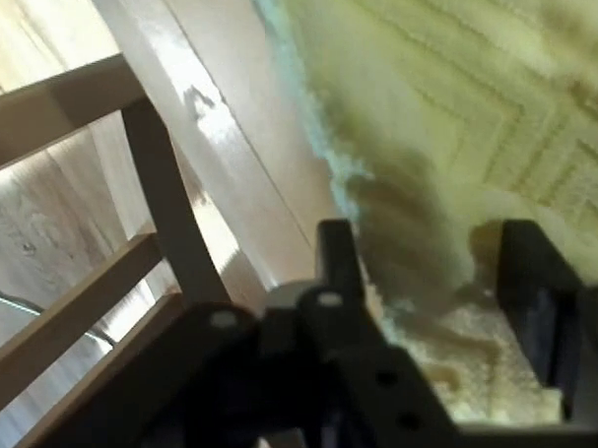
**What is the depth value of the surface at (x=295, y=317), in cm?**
12.6 centimetres from the camera.

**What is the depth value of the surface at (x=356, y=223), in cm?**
16.2 centimetres from the camera.

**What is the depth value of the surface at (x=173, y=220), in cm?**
47.7 centimetres from the camera.

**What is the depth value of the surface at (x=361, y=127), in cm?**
15.8 centimetres from the camera.

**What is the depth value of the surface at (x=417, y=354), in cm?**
17.0 centimetres from the camera.

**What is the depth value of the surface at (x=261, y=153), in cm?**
21.8 centimetres from the camera.

